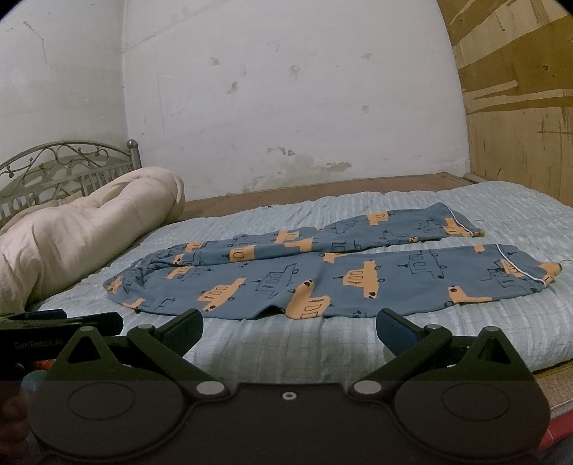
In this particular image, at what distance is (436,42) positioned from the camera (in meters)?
1.070

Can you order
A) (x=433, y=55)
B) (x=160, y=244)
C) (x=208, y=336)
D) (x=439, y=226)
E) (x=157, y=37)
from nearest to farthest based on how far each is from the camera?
(x=208, y=336)
(x=439, y=226)
(x=160, y=244)
(x=433, y=55)
(x=157, y=37)

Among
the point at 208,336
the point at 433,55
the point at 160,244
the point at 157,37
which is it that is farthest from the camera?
the point at 157,37

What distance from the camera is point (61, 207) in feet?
1.767

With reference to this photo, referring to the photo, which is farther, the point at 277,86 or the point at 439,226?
the point at 277,86

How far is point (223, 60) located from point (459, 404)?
6.253 feet

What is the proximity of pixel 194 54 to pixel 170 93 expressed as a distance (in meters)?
0.333

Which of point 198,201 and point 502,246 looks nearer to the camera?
point 502,246

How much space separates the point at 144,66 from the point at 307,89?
133.9cm

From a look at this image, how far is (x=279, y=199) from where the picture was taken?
1.270m

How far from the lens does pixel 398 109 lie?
1.310 metres

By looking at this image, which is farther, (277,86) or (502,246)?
(277,86)

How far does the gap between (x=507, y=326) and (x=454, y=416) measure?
18.9 centimetres

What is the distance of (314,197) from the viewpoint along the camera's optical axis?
3.839 ft

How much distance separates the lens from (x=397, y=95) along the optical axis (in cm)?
128.0

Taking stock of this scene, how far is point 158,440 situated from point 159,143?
6.884ft

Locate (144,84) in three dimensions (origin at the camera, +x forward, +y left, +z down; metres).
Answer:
(1.574, 1.120, -1.243)

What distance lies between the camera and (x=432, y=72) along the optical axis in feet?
3.809

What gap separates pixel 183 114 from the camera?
161.1cm

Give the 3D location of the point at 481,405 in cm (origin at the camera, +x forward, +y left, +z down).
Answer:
(4.0, -4.2, 3.6)

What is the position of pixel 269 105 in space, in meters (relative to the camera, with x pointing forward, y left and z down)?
(1.475, 0.125, -0.849)

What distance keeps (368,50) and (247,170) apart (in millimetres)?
1078

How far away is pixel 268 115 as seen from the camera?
150.0 cm
